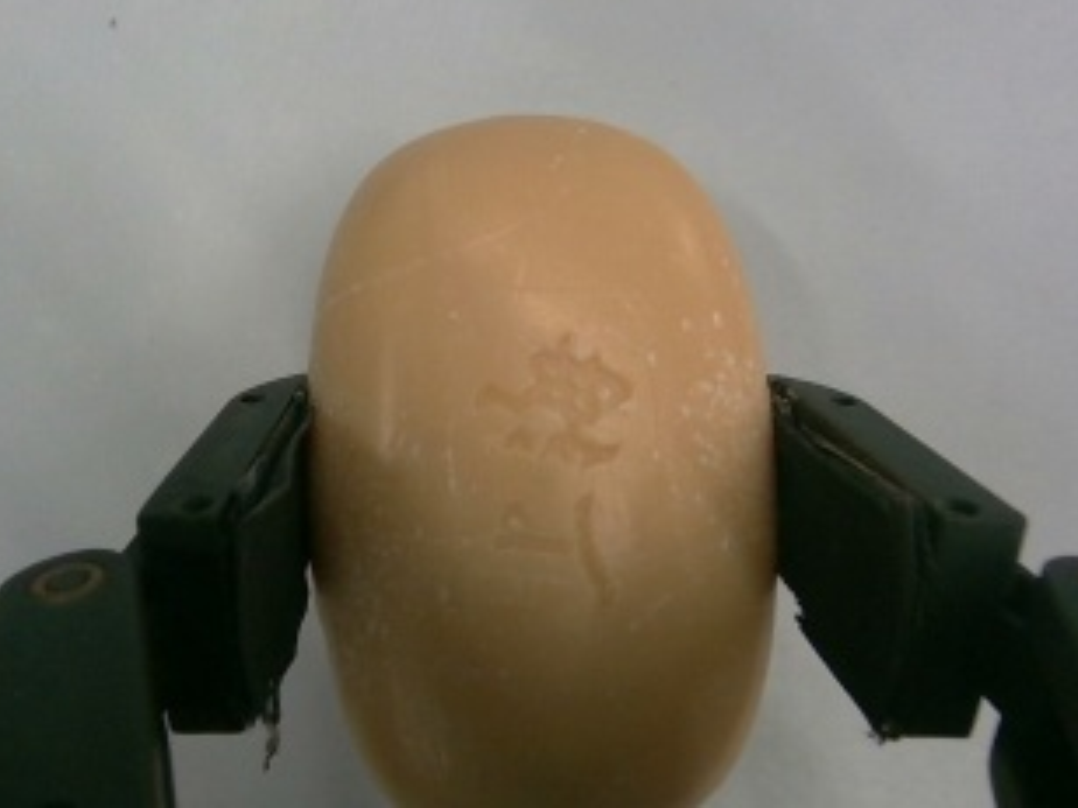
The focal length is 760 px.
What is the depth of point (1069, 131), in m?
0.144
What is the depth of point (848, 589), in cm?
7.4
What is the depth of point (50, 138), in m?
0.138
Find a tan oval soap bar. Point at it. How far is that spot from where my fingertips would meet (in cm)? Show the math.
Where the fingertips would meet: at (534, 432), depth ≈ 11.2 cm
Tan oval soap bar: at (544, 505), depth ≈ 7.1 cm
Forward = object depth - fingertip depth = 7.1 - 11.2 = -4.1 cm
Right of the fingertips ≈ -0.2 cm
Down from the fingertips ≈ 0.4 cm
Distance = √(forward² + right² + down²) = √((-4.1)² + (-0.2)² + 0.4²) = 4.1 cm
